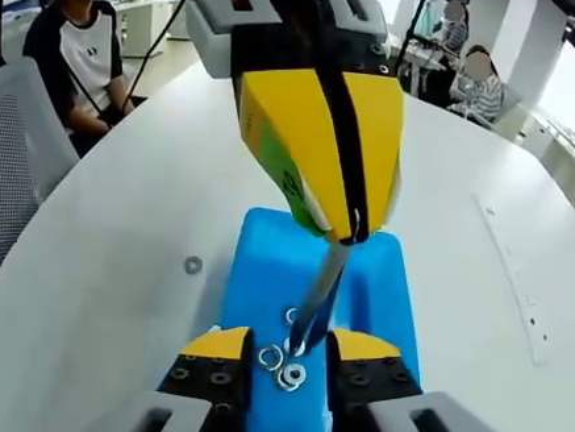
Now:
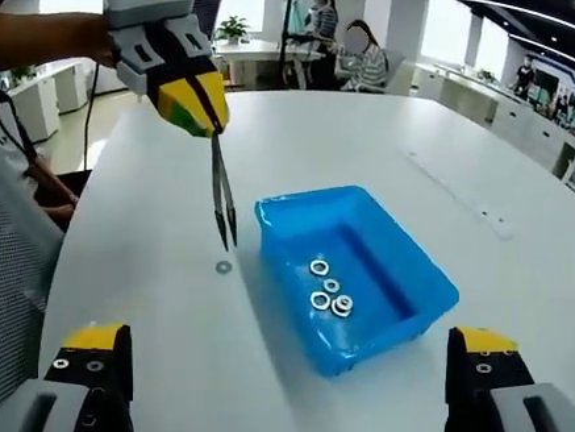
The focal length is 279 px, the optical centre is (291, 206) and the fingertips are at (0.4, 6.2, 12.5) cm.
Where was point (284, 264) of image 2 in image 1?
[246, 292]
